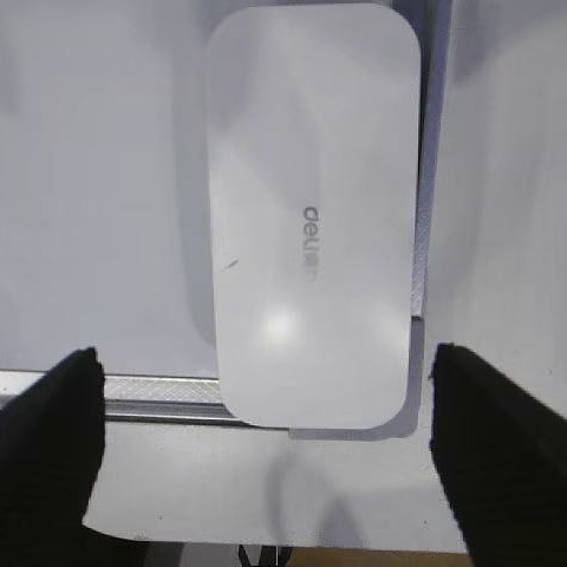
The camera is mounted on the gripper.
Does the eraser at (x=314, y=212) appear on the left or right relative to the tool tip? right
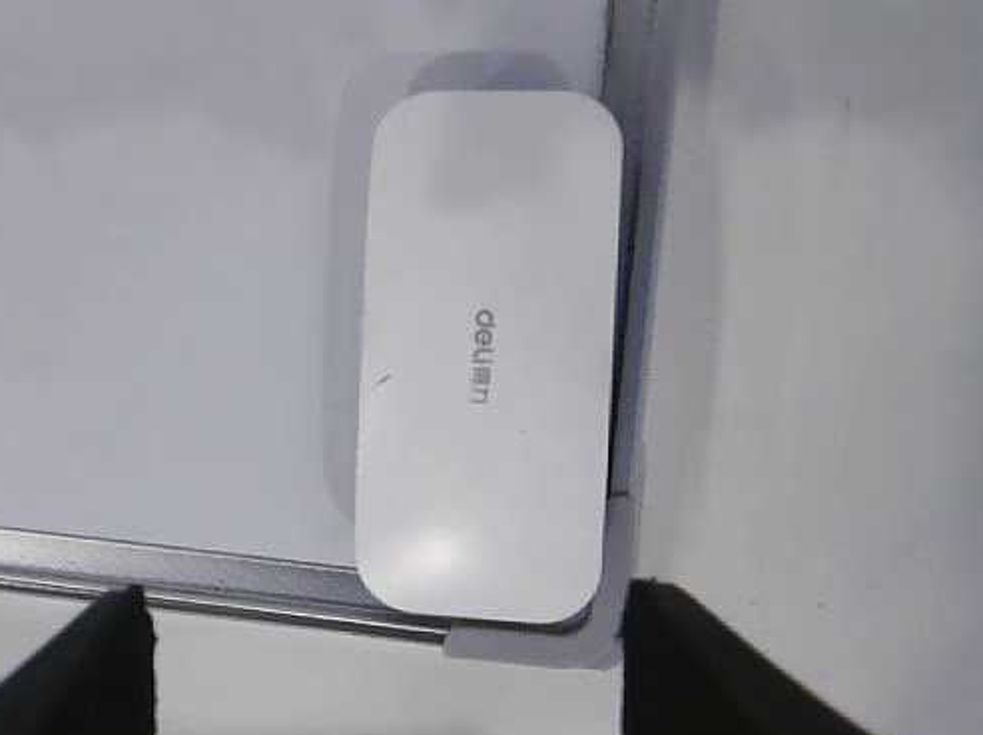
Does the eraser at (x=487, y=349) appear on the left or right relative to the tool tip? right
